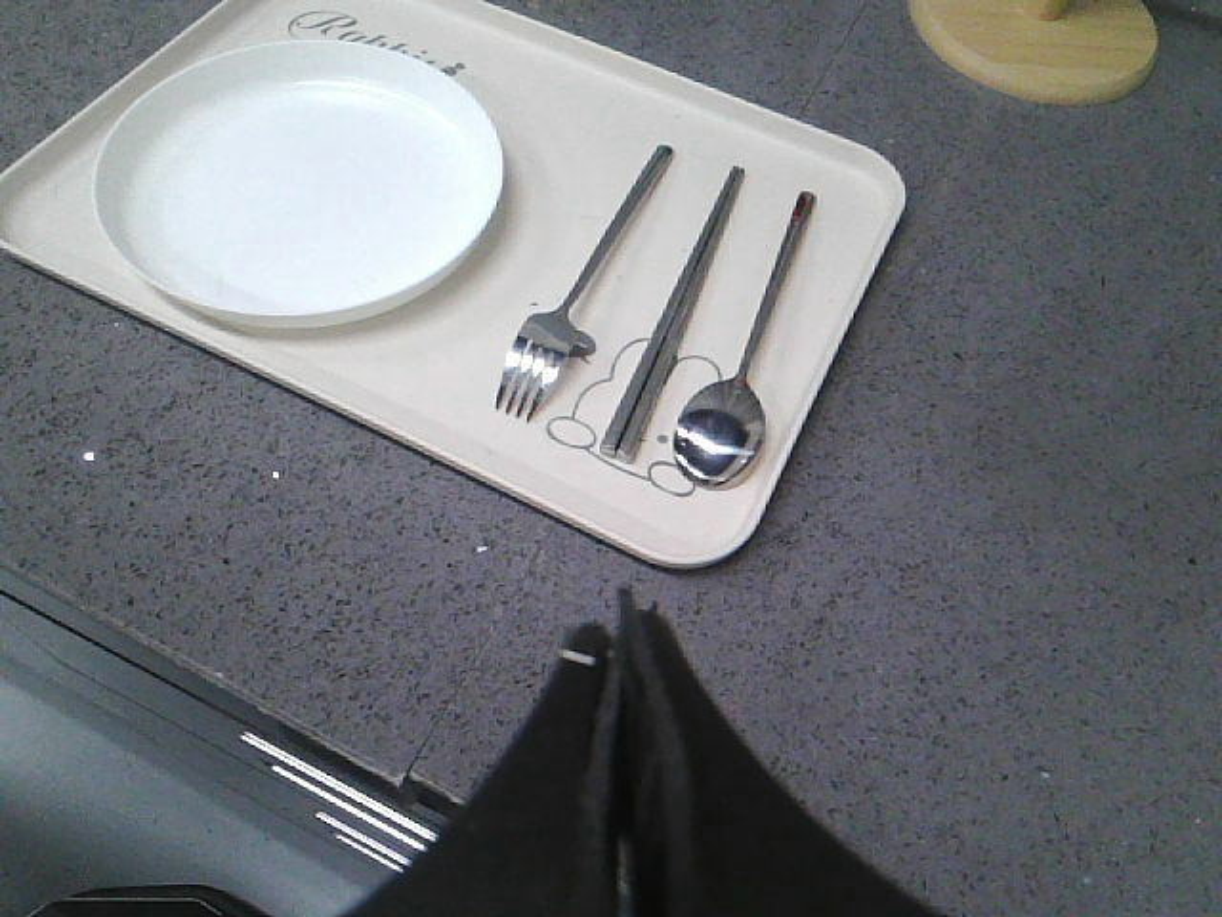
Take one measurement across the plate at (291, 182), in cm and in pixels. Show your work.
True size ≈ 18.4 cm
Edge pixels: (94, 183), (501, 183)
Apparent size = 501 - 94 = 407 px
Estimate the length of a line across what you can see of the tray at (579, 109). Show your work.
True size ≈ 37.6 cm
Edge pixels: (136, 69), (820, 383)
Apparent size = sqrt((820 - 136)^2 + (383 - 69)^2) = 753 px
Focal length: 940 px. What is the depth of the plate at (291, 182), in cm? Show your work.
Depth = focal length * true size / apparent size = 940 * 18.4 / 407 = 42.5 cm
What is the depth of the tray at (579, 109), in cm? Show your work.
Depth = focal length * true size / apparent size = 940 * 37.6 / 753 = 46.9 cm
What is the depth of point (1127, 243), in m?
0.484
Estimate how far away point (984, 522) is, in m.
0.388
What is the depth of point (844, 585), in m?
0.369
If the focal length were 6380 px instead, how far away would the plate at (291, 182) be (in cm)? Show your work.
Depth = focal length * true size / apparent size = 6380 * 18.4 / 407 = 288.4 cm
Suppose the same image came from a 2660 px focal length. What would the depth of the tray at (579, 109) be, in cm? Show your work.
Depth = focal length * true size / apparent size = 2660 * 37.6 / 753 = 132.8 cm
